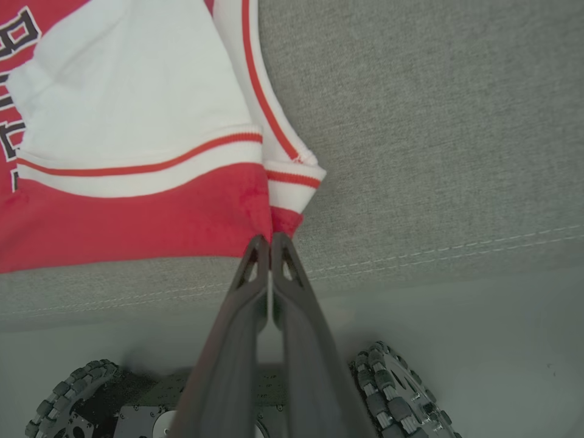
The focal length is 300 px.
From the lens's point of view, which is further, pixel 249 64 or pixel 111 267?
pixel 111 267

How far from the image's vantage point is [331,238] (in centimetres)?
16.5

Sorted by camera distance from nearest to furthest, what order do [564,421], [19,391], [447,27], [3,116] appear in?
[447,27] < [3,116] < [564,421] < [19,391]

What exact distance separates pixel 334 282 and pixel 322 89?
0.104 metres

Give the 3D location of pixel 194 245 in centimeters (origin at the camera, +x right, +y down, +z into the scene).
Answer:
(-5.3, 1.5, 16.0)

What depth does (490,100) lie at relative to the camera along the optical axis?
141 mm

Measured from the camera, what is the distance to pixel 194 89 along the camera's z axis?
141 millimetres

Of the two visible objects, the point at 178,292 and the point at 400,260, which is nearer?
the point at 400,260

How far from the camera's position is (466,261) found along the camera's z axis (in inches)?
6.29

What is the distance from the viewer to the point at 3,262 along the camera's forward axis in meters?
0.189

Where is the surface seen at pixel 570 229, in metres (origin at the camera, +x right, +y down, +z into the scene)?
(0.126, 0.005, 0.146)

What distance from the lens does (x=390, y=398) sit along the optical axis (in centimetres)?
34.5

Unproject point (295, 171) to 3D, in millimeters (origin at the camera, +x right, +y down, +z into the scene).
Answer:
(1, -20, 130)

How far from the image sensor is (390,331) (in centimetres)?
48.4

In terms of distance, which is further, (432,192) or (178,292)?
(178,292)

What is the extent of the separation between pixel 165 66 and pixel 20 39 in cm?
11.3

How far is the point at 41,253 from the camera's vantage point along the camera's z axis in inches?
7.14

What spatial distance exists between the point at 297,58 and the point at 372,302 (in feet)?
1.398

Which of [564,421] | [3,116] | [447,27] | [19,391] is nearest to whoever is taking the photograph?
[447,27]

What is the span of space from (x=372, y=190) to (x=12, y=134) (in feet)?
0.738

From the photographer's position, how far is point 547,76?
13.6 centimetres

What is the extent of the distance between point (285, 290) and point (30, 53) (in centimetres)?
21.7

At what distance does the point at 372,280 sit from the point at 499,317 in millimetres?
404
